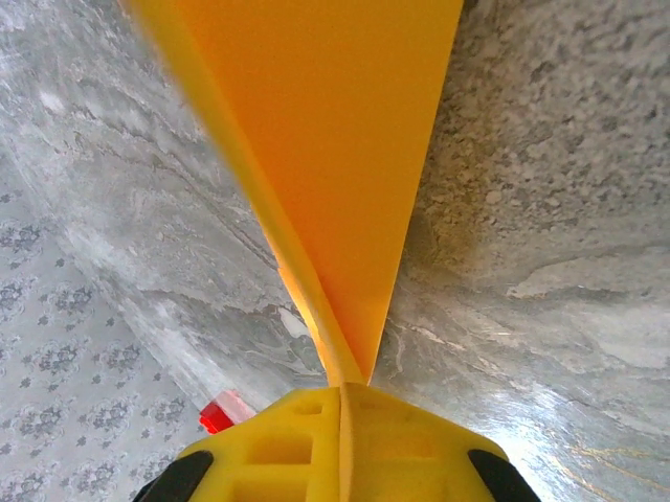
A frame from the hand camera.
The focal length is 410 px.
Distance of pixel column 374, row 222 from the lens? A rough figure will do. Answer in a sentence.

Judging by eye, pixel column 374, row 222 is 9 cm from the camera.

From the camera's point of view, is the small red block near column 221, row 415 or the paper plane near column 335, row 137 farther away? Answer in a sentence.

Between the paper plane near column 335, row 137 and the small red block near column 221, row 415, the greater distance from the camera belongs to the small red block.

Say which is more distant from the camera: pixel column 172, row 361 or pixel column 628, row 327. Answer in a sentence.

In terms of distance to the camera, between pixel column 172, row 361 and pixel column 628, row 327 the larger belongs to pixel column 172, row 361.

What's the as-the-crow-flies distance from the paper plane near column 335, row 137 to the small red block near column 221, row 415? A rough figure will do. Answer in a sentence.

The straight-line distance between the paper plane near column 335, row 137 and the small red block near column 221, row 415 is 48 cm.

